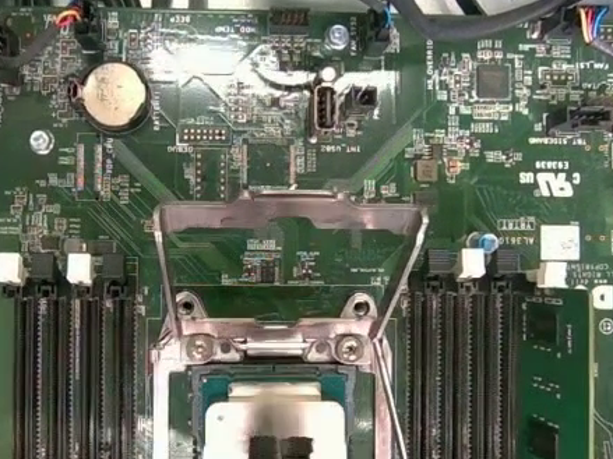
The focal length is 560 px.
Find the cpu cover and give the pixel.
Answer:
[289,211]

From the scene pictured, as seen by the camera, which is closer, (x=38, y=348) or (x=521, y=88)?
(x=38, y=348)

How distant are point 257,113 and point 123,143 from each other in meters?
0.044

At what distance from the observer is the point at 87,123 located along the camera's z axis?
17.2 cm

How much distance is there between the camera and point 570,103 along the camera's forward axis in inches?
7.60

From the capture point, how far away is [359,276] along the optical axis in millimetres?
180

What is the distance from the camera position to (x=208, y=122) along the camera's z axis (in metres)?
0.177

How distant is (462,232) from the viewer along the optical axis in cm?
18.6

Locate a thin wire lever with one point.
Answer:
(394, 415)

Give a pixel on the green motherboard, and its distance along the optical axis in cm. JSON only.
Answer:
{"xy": [228, 143], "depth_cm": 17.7}

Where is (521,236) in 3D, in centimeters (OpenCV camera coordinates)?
(7.0, 0.2, 18.8)

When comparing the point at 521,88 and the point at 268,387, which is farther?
the point at 521,88

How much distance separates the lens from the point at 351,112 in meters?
0.182

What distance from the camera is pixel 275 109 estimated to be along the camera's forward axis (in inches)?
7.08

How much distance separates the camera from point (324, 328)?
6.89 inches

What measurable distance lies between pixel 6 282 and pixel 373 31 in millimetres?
132

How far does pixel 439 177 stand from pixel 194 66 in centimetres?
8.7

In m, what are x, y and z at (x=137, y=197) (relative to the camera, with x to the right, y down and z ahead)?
(-0.054, -0.010, 0.172)

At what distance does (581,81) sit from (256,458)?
15.9 centimetres
